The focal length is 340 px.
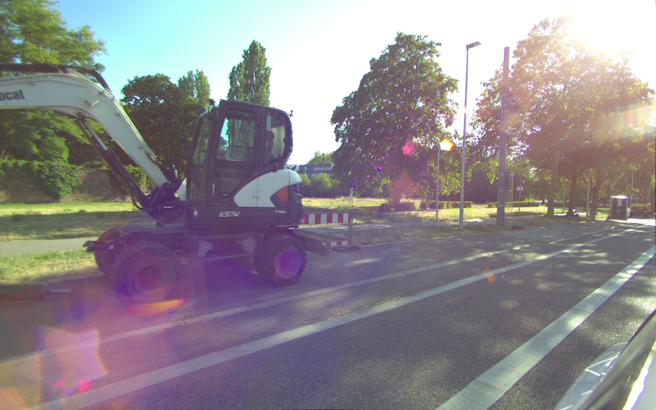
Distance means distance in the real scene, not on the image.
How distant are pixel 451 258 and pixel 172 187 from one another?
6.75 metres

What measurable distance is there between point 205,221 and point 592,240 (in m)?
15.7

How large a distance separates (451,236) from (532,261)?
419cm

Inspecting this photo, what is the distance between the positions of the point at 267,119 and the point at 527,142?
25.5m

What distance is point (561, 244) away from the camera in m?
12.3

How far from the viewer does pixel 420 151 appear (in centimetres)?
3033

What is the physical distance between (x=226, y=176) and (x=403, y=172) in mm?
24422

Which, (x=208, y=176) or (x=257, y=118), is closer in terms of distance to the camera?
(x=208, y=176)

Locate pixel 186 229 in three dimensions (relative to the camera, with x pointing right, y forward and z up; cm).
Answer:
(-217, 536, -42)

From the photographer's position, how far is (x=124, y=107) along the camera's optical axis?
195 inches

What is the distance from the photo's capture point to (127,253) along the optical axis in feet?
14.1

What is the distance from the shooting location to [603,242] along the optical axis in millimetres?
13014

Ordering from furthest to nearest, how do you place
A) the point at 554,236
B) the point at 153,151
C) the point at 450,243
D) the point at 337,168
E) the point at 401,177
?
the point at 337,168 > the point at 401,177 > the point at 554,236 > the point at 450,243 > the point at 153,151

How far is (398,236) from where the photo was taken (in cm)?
1195

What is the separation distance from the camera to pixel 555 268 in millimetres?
7878

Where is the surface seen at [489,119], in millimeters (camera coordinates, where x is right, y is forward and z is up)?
(12748, 26026, 6027)

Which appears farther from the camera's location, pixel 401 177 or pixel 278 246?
pixel 401 177

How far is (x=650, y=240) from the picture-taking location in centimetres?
1360

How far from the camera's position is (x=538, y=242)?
41.3 feet

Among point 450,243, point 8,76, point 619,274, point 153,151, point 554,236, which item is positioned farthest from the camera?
point 554,236

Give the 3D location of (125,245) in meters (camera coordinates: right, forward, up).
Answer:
(-2.84, 4.86, -0.61)

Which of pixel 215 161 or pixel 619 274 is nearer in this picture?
pixel 215 161

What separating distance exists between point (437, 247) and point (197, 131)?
7.63m
